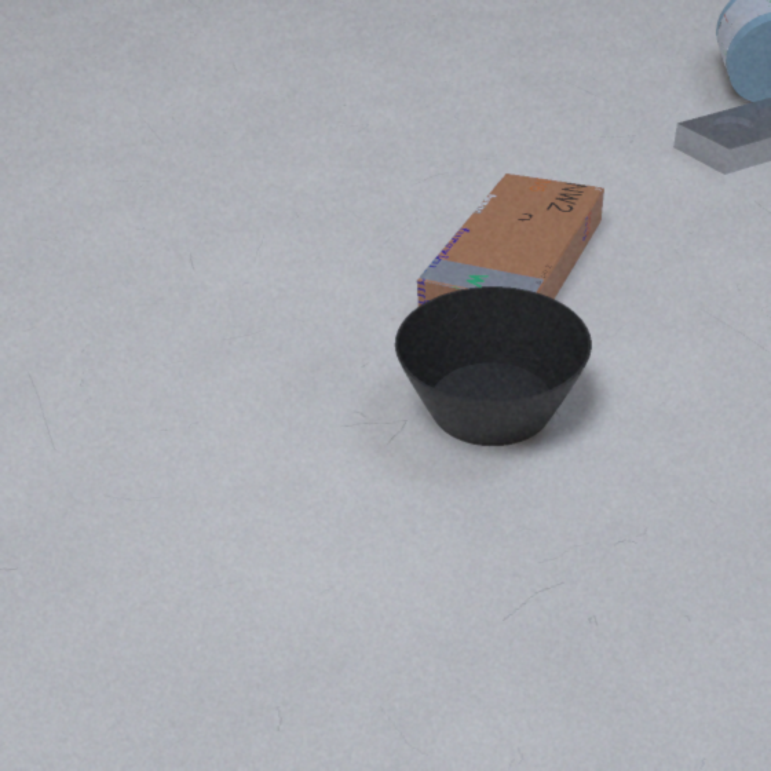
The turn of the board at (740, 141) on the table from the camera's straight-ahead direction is 69 degrees.
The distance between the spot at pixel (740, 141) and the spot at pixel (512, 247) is 179mm.
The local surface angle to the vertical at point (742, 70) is 0 degrees.
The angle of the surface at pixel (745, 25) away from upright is 45 degrees.
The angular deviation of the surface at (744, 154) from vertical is 0 degrees.
